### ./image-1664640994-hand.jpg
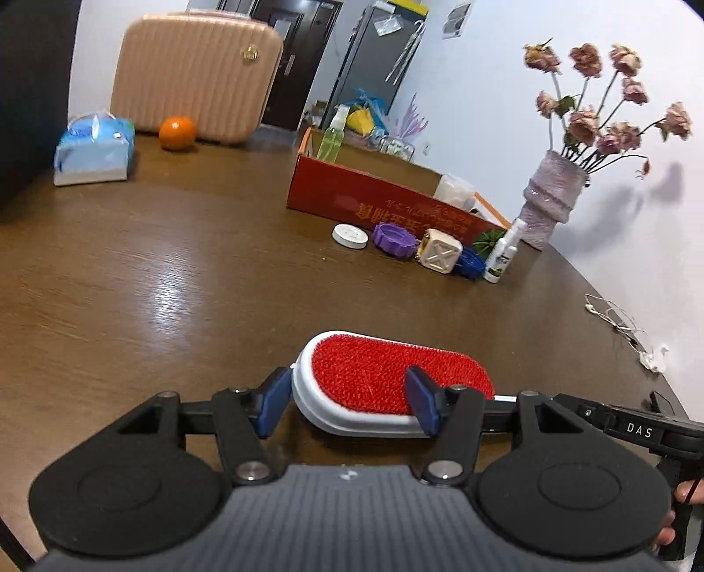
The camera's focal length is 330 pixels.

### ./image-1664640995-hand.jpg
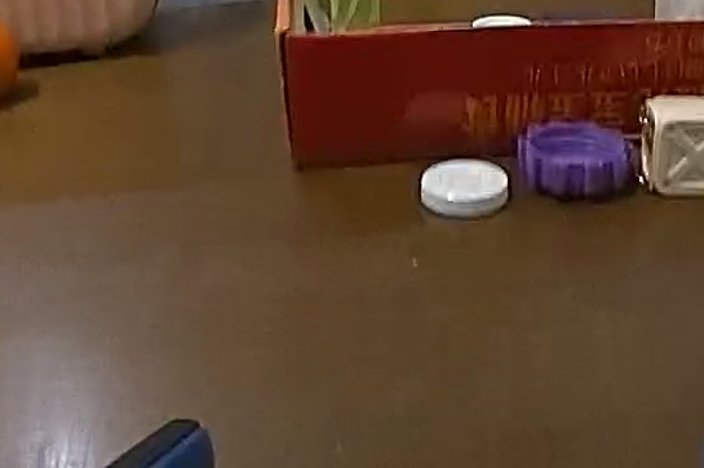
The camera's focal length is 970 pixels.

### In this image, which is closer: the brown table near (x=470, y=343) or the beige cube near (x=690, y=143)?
the brown table

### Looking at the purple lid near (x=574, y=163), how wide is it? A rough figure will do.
0.05 meters

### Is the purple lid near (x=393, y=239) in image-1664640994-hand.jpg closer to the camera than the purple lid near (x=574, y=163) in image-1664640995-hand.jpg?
yes

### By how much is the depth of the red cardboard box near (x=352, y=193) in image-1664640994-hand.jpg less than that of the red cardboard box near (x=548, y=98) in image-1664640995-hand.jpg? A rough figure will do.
0.10 meters

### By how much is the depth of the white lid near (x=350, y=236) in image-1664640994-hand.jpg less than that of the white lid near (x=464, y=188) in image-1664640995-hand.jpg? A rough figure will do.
0.08 meters

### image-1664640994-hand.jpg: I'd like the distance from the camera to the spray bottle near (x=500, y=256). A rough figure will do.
0.41 meters

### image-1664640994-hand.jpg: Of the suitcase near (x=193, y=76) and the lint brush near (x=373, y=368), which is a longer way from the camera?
the suitcase

